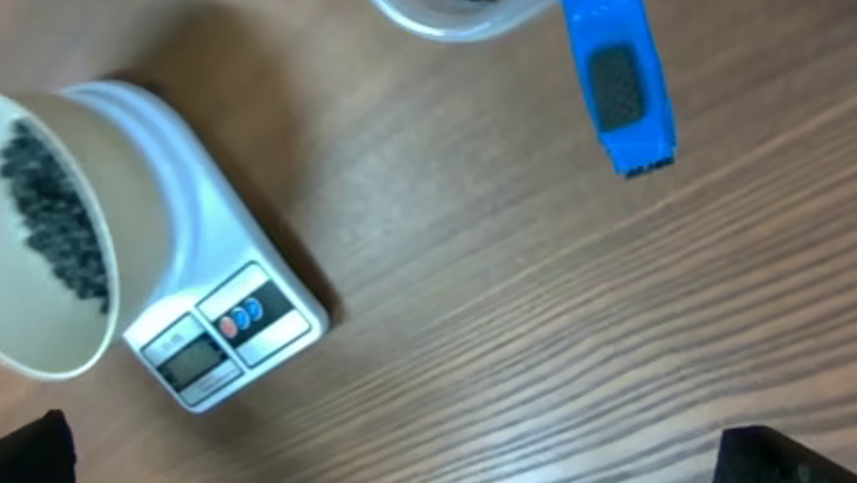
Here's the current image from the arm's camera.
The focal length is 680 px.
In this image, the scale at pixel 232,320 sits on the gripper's left.
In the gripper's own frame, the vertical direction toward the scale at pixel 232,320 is down.
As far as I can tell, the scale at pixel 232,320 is 430 millimeters from the camera.
